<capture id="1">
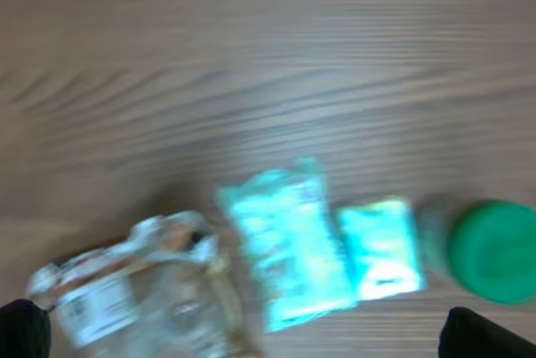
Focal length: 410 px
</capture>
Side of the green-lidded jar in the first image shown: right.
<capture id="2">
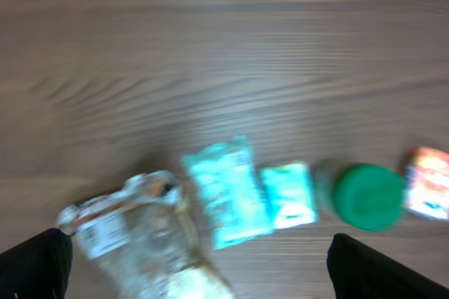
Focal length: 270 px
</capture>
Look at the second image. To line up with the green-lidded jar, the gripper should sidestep right.
